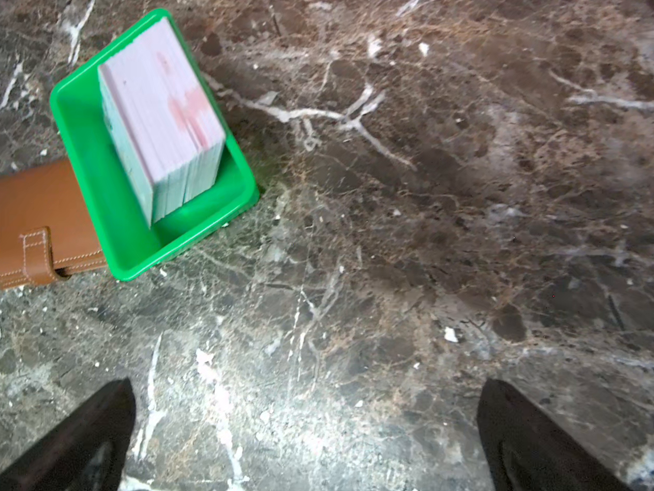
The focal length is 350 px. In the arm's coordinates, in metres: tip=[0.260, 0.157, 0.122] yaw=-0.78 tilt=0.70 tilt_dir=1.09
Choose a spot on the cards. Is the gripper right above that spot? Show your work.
Cards: pixel (165, 115)
Spot straight below the gripper: (346, 335)
Gap right in the picture: about -0.093 m
Gap up in the picture: about 0.114 m
Picture right, in the arm's axes = (cos(yaw), sin(yaw)) = (cos(-0.78), sin(-0.78)) = (0.711, -0.703)
Picture up, in the arm's axes = (-sin(yaw), cos(yaw)) = (0.703, 0.711)
Move = gap right * picture right + gap up * picture up = -0.093 * (0.711, -0.703) + 0.114 * (0.703, 0.711) = (0.014, 0.146) m
Target = tip + move = (0.260, 0.157) + (0.014, 0.146) = (0.274, 0.303) m
Distance to move = sqrt(0.014^2 + 0.146^2) = 0.147 m
Lined up (within 0.02 m)? 0.147 >= 0.02, so no
